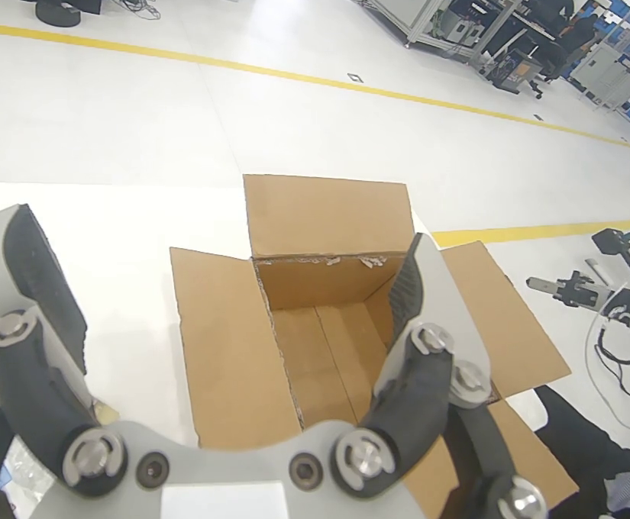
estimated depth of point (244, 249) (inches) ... 27.0
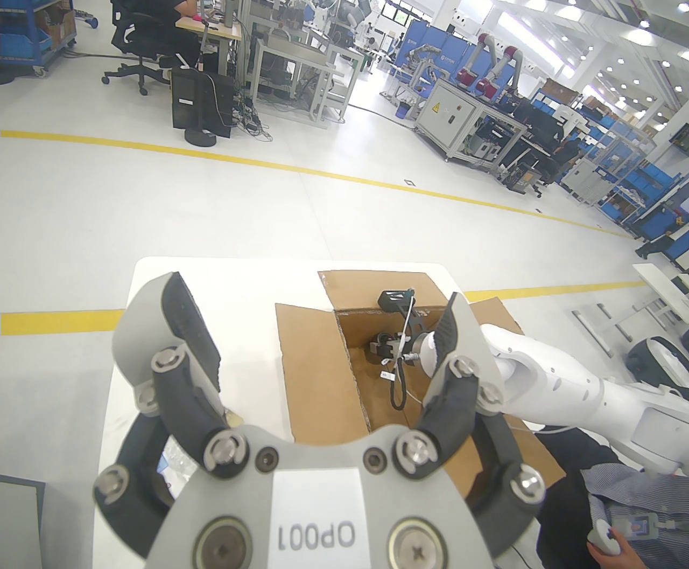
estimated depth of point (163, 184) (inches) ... 65.3
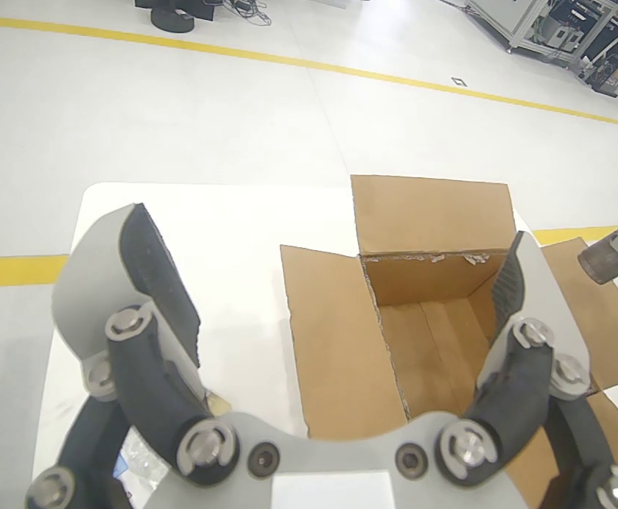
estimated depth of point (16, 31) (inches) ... 66.6
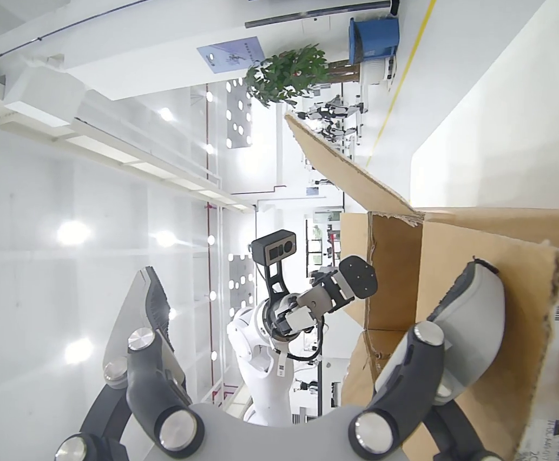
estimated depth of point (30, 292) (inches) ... 118.3
